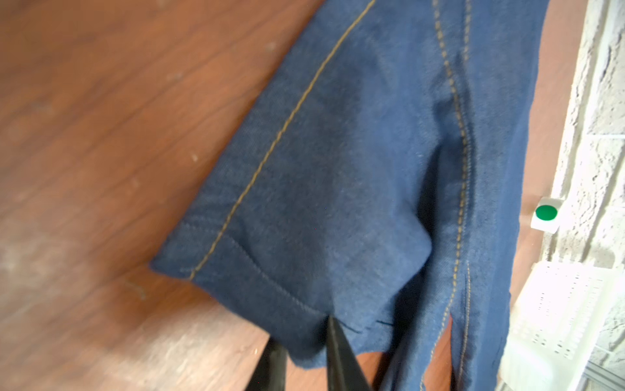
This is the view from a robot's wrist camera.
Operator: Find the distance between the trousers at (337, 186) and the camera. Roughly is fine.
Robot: roughly 0.09 meters
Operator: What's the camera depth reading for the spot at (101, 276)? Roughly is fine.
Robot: roughly 0.07 meters
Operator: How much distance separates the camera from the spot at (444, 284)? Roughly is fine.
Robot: roughly 0.13 meters
